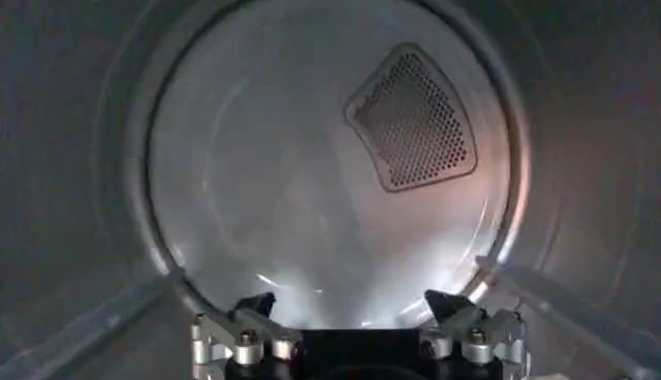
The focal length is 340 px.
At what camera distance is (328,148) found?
492 millimetres

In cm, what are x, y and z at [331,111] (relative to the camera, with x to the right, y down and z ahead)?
(-0.1, -11.8, 48.5)

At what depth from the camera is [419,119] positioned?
474mm

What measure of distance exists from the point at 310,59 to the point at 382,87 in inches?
4.20

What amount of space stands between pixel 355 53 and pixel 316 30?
0.197 feet

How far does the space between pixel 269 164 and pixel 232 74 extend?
13.4 centimetres

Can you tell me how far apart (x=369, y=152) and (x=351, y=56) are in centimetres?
13.3

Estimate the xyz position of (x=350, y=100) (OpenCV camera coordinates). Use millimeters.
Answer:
(27, -132, 480)

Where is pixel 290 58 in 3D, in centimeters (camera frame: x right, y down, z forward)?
(-5.6, -18.8, 46.9)

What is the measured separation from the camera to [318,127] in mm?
488

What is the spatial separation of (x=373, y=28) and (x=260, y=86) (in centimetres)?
17.2

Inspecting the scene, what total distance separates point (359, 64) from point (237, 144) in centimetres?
20.7

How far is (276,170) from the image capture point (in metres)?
0.501

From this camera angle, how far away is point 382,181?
0.494 meters

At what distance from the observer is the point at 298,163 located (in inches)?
19.58

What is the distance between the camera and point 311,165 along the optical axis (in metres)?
0.497

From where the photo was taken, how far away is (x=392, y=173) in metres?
0.492

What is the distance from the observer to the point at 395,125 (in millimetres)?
478
